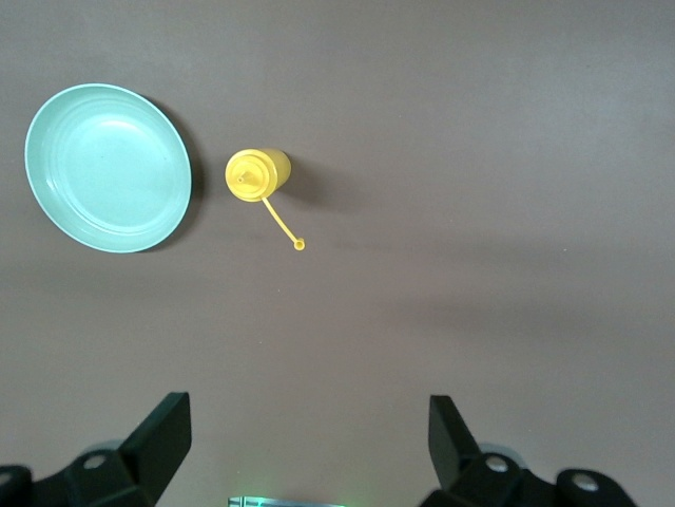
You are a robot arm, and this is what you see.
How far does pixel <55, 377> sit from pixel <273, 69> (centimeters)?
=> about 53.7 cm
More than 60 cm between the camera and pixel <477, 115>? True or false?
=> false
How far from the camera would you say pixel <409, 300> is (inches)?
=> about 21.6 in
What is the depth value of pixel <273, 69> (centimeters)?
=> about 47.3 cm
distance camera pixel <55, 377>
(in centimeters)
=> about 59.4 cm
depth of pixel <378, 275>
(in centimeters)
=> about 54.0 cm
